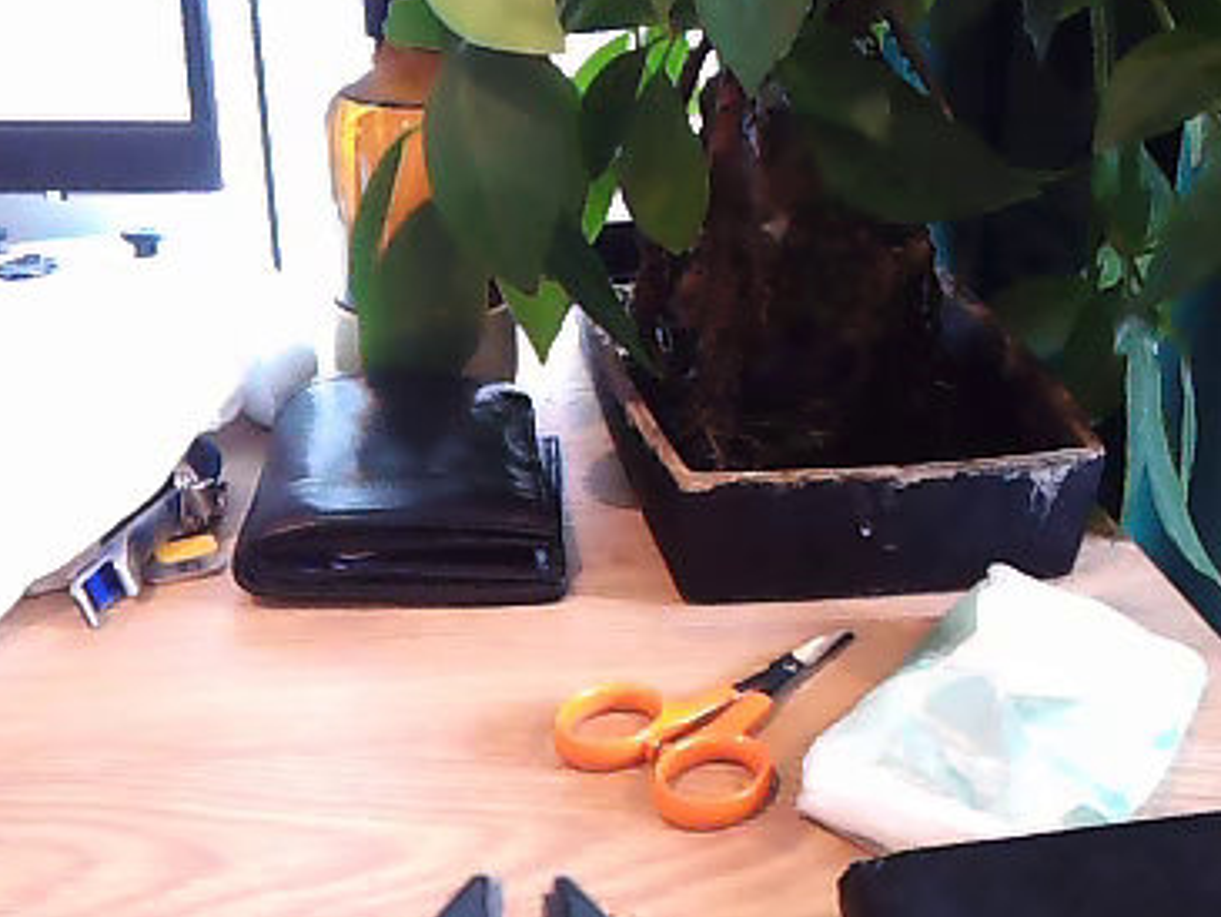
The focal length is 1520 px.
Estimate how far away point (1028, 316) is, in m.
0.489
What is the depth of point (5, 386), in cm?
45.5
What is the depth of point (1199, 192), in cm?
36.4
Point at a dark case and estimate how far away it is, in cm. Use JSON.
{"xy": [413, 493], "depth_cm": 43.8}
